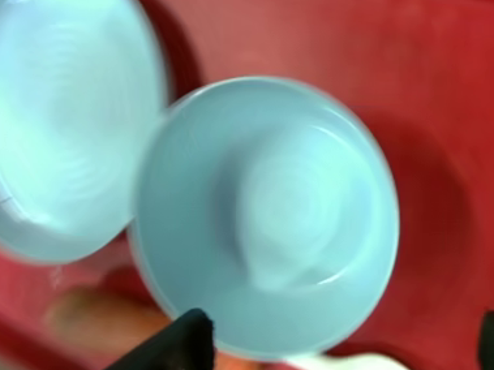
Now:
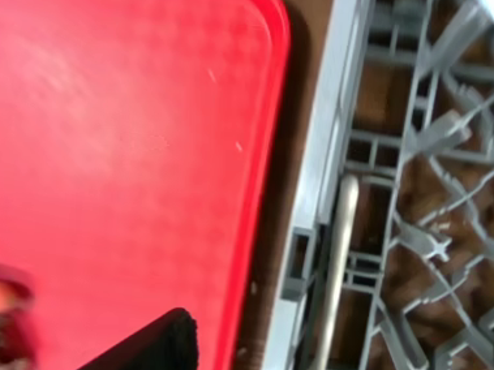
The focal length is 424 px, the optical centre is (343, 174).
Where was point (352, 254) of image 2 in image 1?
out of view
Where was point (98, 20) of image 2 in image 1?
[369, 46]
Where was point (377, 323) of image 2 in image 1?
out of view
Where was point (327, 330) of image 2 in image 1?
out of view
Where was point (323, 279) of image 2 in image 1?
out of view
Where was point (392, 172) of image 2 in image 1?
out of view
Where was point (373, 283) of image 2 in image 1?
out of view
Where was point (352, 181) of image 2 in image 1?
out of view
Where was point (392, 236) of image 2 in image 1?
out of view
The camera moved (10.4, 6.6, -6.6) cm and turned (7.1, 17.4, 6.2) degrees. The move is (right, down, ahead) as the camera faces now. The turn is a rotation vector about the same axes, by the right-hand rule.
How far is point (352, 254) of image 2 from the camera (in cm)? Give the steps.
In image 1: out of view, so can't triangulate
Depth ≈ 25.2 cm
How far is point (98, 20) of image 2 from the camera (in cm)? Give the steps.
In image 1: (369, 46)
Lens distortion: small
With the camera's turn undone = (369, 46) rotated by (-7.1, -17.4, -6.2) degrees = (228, 104)
Parallax in x = 228 - 98 = 130 px
Pixels from centre = 228 - 343 = -115 px
Depth = (focal length × move right - pixels from centre × move ahead) / parallax = (424 × 10.4 - (-115) × (-6.6)) / 130 = (4409.6 - 759) / 130 = 3650.6 / 130 = 28.1 cm
